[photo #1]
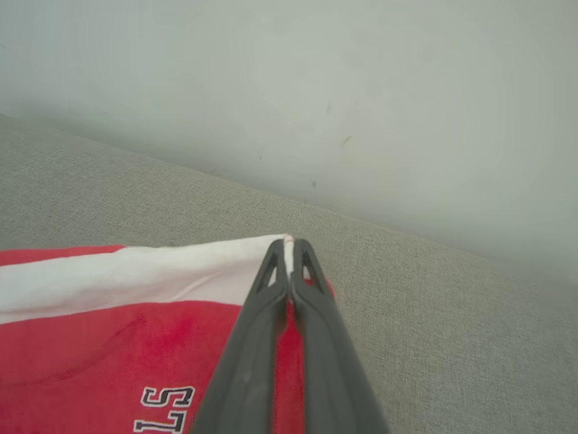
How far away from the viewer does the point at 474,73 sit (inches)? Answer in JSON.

{"result_in": 10.2}

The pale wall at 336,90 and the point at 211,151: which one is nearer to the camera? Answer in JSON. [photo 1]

{"result": "pale wall at 336,90"}

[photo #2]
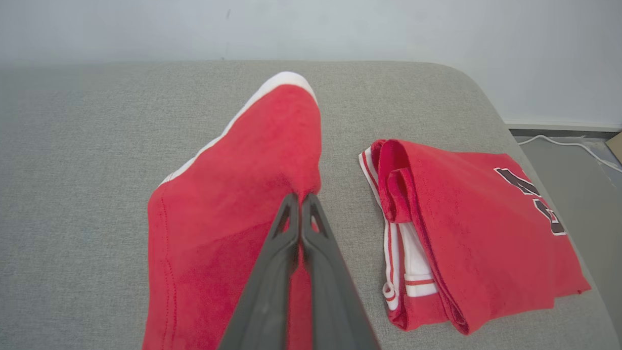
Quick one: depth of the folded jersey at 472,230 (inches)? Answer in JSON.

{"result_in": 8.1}

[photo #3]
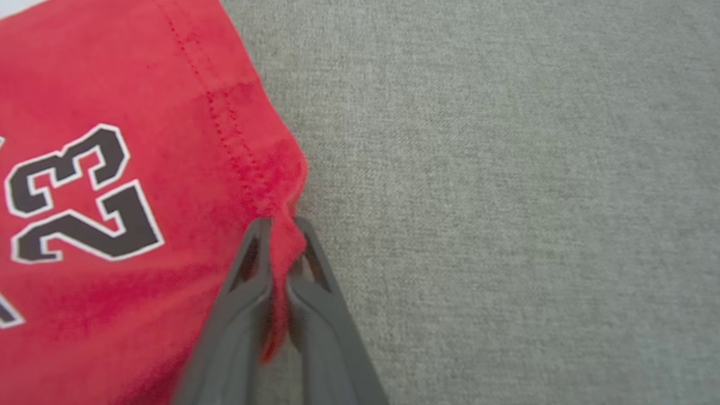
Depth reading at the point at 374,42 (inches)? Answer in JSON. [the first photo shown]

{"result_in": 10.7}

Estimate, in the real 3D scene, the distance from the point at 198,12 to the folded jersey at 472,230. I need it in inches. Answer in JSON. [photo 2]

{"result_in": 20.5}

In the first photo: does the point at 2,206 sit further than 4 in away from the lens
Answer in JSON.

{"result": true}

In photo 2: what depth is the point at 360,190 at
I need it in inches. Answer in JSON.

{"result_in": 10.1}

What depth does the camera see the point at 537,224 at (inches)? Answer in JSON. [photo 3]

{"result_in": 4.7}

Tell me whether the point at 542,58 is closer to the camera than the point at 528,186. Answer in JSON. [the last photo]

{"result": false}

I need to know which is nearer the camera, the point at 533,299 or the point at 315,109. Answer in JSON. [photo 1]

{"result": "point at 533,299"}

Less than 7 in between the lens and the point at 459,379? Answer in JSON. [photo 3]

{"result": true}

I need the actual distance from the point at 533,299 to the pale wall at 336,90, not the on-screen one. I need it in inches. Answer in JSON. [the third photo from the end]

{"result_in": 11.0}

